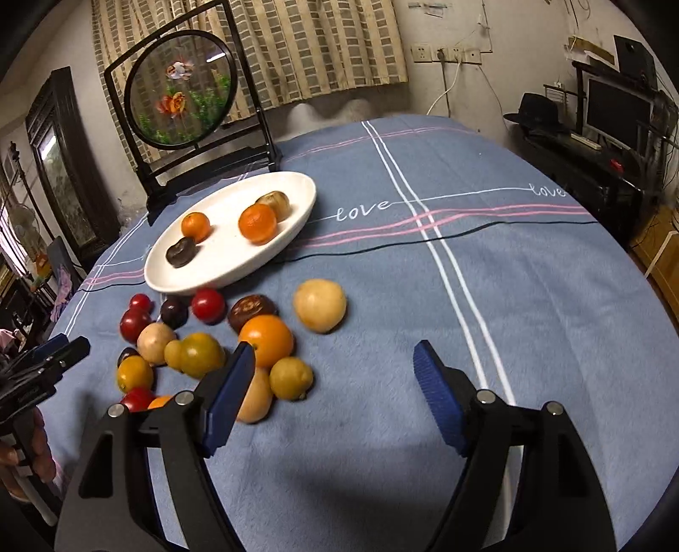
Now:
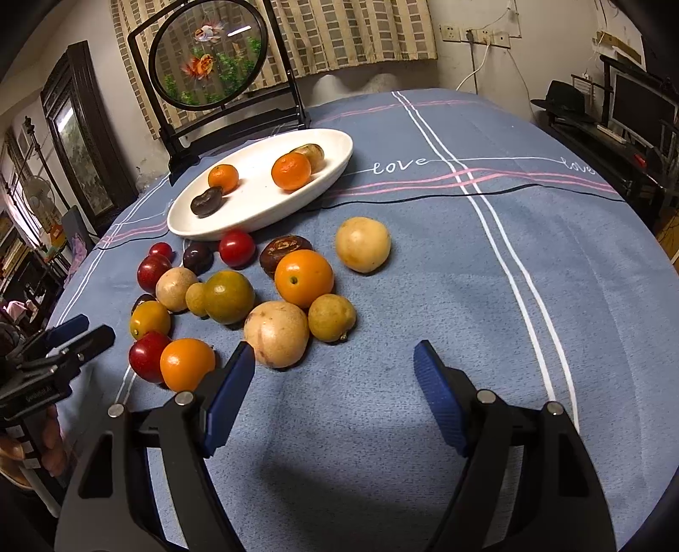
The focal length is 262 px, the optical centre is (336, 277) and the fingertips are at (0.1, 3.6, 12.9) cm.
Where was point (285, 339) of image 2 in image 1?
[251, 399]
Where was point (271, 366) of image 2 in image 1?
[242, 421]
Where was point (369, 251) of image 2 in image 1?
[324, 314]
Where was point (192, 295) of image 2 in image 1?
[170, 354]
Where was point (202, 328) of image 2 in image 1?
[181, 383]
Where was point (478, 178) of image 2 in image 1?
[439, 220]
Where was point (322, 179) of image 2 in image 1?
[286, 233]
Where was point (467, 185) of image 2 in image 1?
[427, 229]
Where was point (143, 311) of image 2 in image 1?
[127, 366]
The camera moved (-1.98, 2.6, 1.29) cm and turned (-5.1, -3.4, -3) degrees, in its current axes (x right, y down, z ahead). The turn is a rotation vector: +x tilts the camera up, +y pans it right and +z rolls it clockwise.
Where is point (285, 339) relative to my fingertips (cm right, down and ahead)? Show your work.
Same point in image 1: (251, 399)
Lens distortion: too large to triangulate
Depth ~ 13.6 cm
Right of the camera = (x - centre x) * depth / focal length = (285 - 336) * 13.6 / 262 = -2.6 cm
Down from the camera = (y - centre y) * depth / focal length = (339 - 277) * 13.6 / 262 = 3.2 cm
Offset = (right, down, depth) - fingertips = (-2.6, 3.2, 13.6) - (0.1, 3.6, 12.9) = (-2.7, -0.4, 0.7) cm
Between the fingers? maybe
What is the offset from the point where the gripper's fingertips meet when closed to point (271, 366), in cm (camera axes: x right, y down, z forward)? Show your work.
Same point in image 1: (242, 421)
Lens distortion: too large to triangulate
Depth ~ 14.0 cm
Right of the camera ~ -3.7 cm
Down from the camera ~ 5.1 cm
Offset = (right, down, depth) - fingertips = (-3.7, 5.1, 14.0) - (0.1, 3.6, 12.9) = (-3.8, 1.5, 1.1) cm
Between the fingers? maybe
